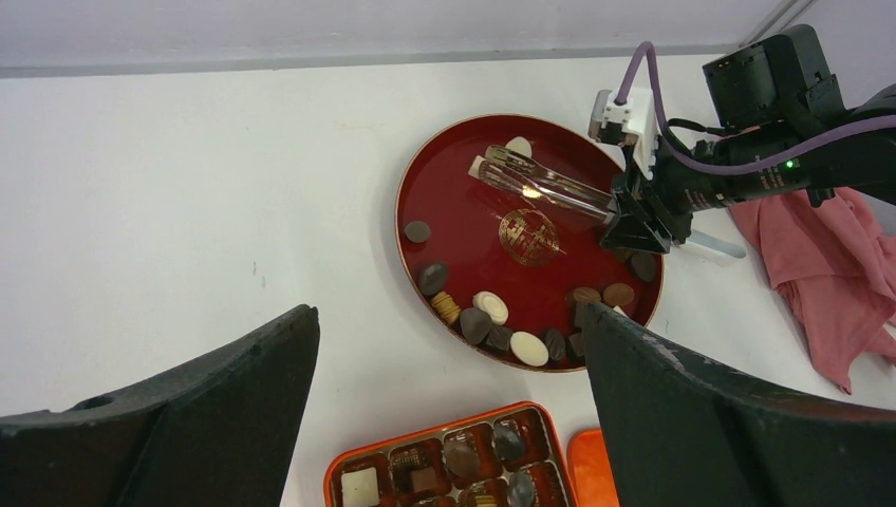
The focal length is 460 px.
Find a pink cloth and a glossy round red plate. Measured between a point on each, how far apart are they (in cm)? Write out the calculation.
Pink cloth: pixel (825, 248), depth ≈ 52.9 cm
Glossy round red plate: pixel (518, 248), depth ≈ 49.2 cm
Difference across the image ≈ 36.6 cm
Depth difference = 52.9 − 49.2 = 3.7 cm
Distance = √(difference across the image² + depth difference²) = √(36.6² + 3.7²) = 36.8 cm
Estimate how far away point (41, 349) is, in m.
0.35
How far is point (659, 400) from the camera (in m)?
0.09
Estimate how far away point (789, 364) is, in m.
0.52
